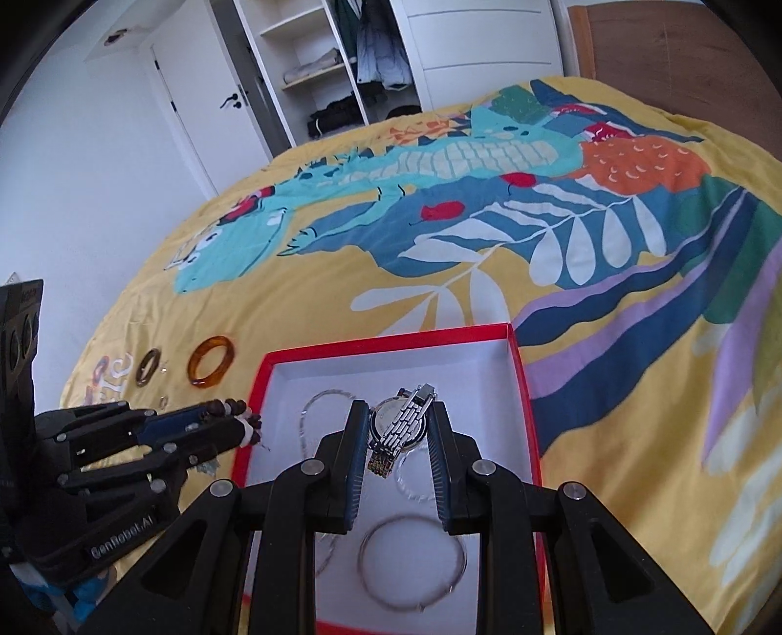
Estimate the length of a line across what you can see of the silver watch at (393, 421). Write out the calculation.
Actual span ≈ 2.2 cm
Endpoints: (377, 405), (417, 444)
Span in the image = √((417 - 377)² + (444 - 405)²) = 56 px
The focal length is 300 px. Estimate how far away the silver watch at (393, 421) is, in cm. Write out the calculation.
Distance = focal length · actual span / span in the image = 300 · 2.2 / 56 = 11.8 cm
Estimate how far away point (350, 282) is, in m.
0.331
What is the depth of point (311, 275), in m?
0.367
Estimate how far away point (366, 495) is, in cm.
18.9
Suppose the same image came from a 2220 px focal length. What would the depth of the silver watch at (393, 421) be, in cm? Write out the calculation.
Distance = focal length · actual span / span in the image = 2220 · 2.2 / 56 = 87.2 cm
